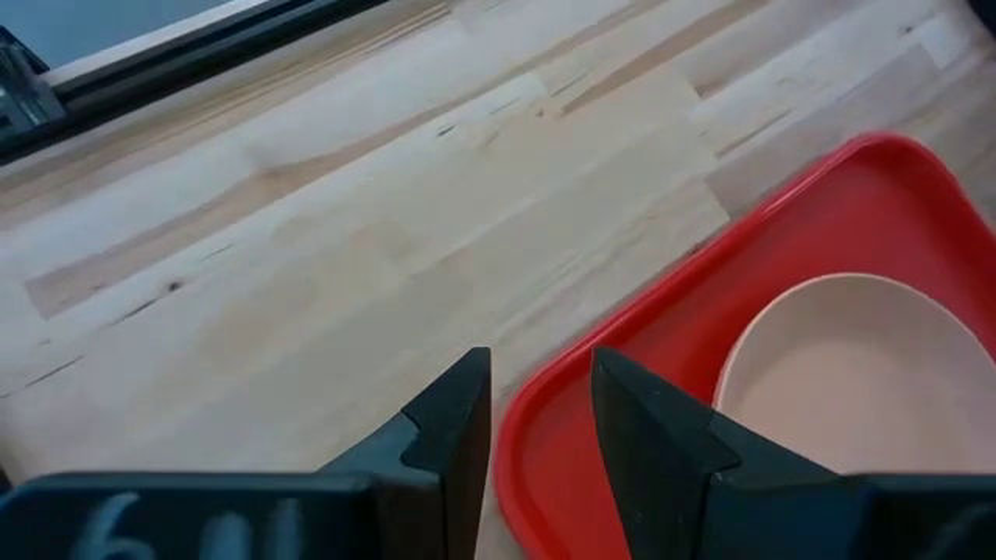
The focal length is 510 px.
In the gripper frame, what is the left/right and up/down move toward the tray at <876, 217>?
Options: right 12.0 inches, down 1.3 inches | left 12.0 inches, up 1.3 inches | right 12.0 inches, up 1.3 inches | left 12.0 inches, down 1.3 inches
right 12.0 inches, down 1.3 inches
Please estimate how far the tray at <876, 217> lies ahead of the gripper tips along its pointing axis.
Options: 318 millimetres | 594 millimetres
318 millimetres
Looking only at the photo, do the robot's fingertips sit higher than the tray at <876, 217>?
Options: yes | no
no
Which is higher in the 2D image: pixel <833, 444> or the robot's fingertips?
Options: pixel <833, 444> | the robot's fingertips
the robot's fingertips
